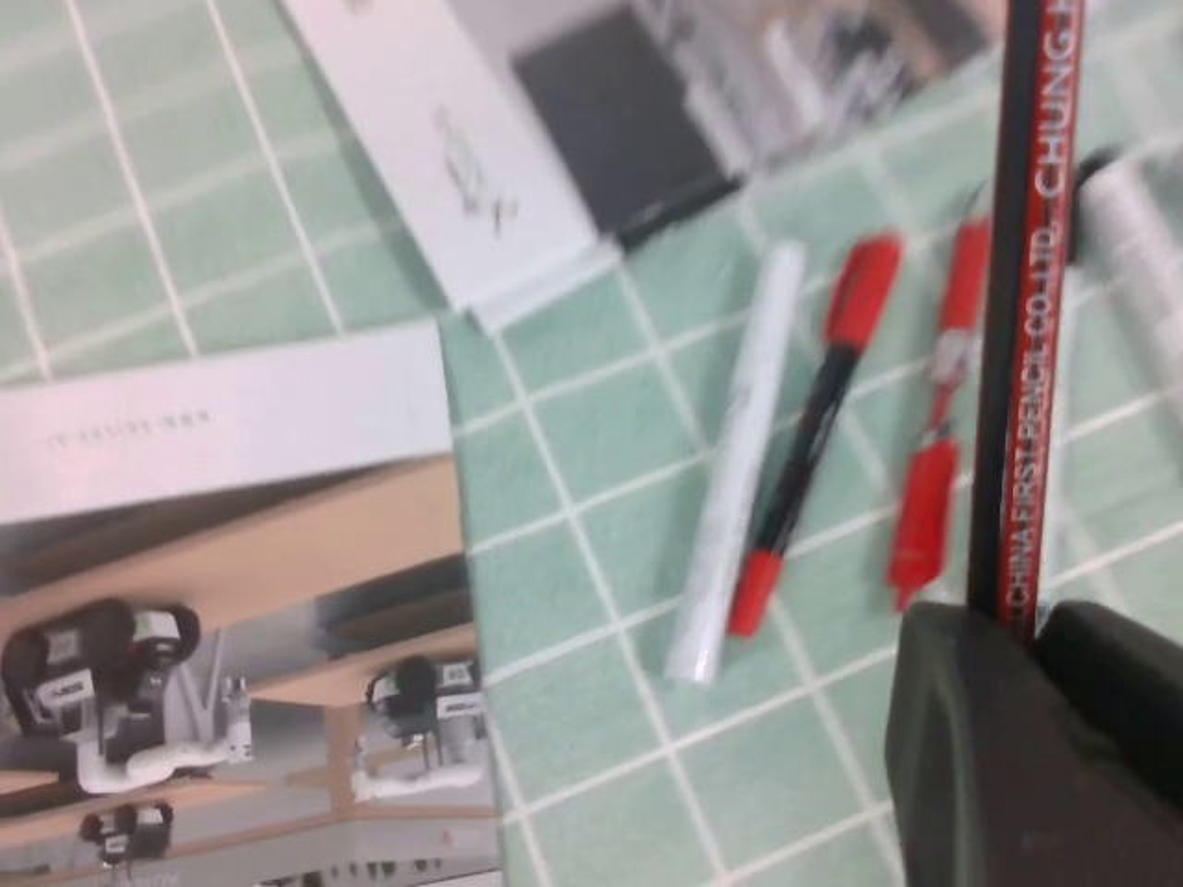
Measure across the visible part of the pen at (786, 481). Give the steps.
Actual span ≈ 14.4 cm
Edge pixels: (728, 631), (884, 233)
Span in pixels = √((884 - 728)² + (631 - 233)²) = 427 px
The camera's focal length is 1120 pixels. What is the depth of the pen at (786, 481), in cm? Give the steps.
Distance from the camera = focal length × actual span / span in pixels = 1120 × 14.4 / 427 = 37.8 cm
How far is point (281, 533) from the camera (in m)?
0.36
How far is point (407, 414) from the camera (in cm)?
37.2
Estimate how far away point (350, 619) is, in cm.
35.2
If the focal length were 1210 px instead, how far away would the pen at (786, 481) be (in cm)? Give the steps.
Distance from the camera = focal length × actual span / span in pixels = 1210 × 14.4 / 427 = 40.8 cm
